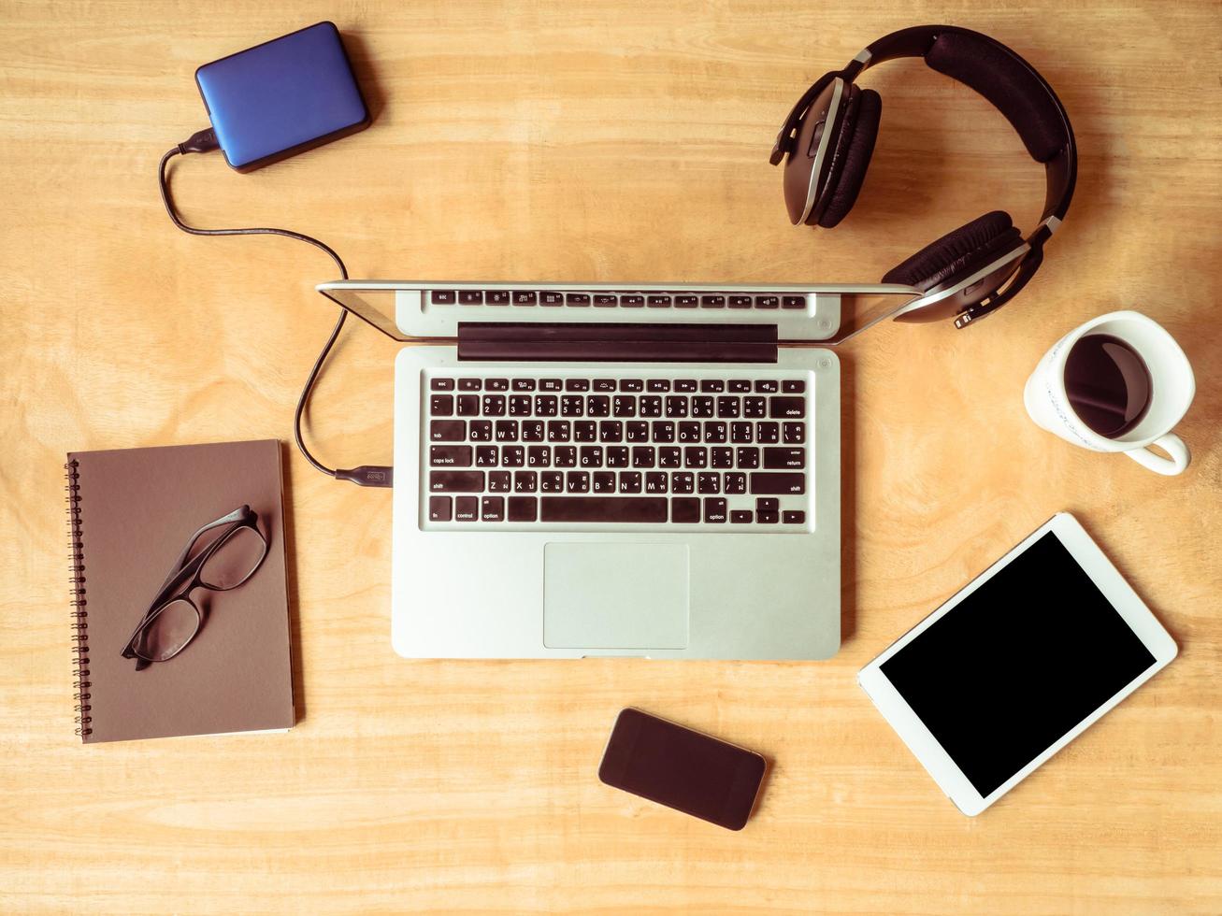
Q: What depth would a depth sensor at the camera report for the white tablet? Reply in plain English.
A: The distance from the camera to the white tablet is 28.3 in.
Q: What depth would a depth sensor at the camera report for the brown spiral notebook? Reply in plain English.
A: The distance from the camera to the brown spiral notebook is 29.0 in.
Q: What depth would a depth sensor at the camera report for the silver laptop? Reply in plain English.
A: The distance from the camera to the silver laptop is 28.2 in.
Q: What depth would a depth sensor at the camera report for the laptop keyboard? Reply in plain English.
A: The distance from the camera to the laptop keyboard is 28.2 in.
